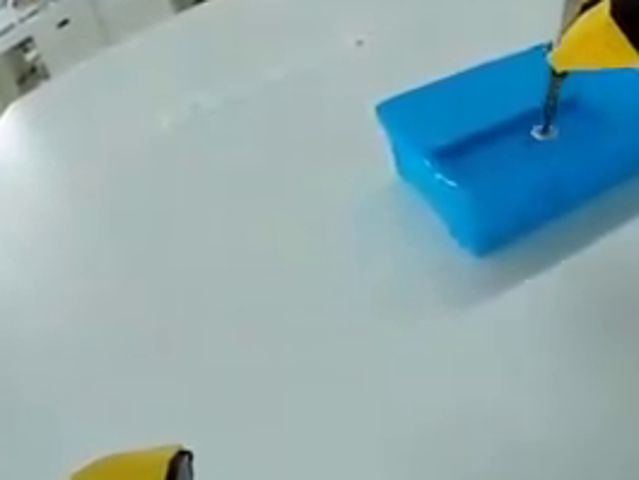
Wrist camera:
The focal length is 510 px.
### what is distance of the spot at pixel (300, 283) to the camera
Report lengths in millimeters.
approx. 313 millimeters

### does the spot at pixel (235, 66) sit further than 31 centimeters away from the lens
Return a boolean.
true

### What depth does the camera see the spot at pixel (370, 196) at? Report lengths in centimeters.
approx. 35.1 centimeters

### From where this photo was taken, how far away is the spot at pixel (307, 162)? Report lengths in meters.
approx. 0.405 meters

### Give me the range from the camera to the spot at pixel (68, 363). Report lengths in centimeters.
approx. 32.9 centimeters

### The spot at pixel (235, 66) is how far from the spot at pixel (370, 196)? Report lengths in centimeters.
approx. 35.9 centimeters

